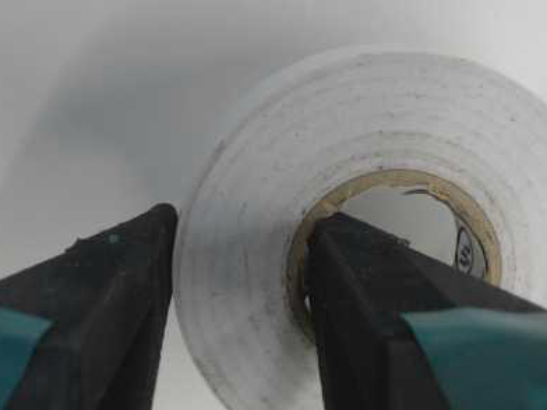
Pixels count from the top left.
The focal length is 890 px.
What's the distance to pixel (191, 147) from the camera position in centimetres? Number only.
17.7

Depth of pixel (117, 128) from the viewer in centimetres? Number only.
17.5

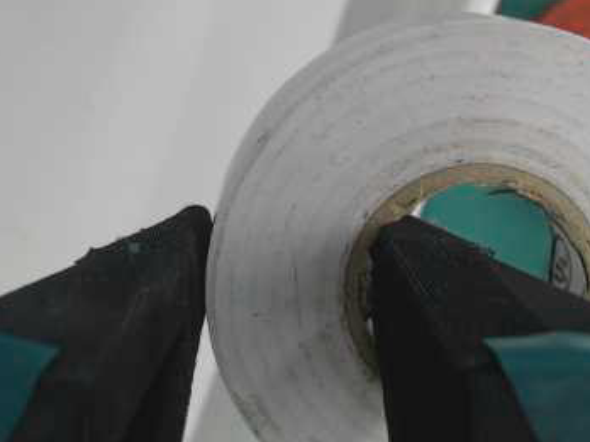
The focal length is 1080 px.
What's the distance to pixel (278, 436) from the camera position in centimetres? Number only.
15.4

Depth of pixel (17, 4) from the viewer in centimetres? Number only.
35.2

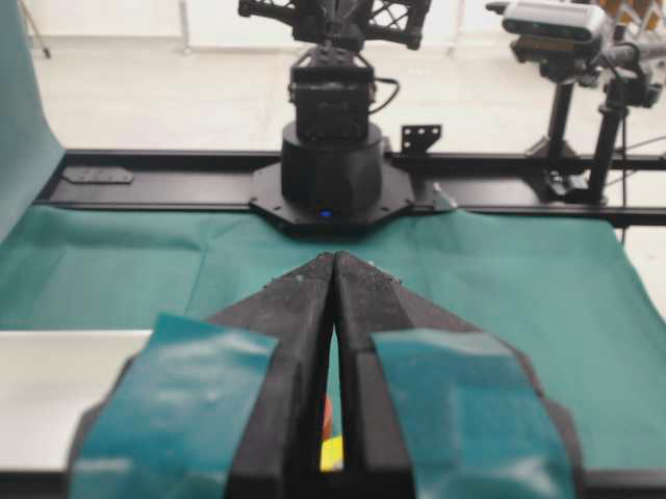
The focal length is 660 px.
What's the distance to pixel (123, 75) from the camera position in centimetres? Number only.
368.6

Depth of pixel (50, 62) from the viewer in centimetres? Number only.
389.3

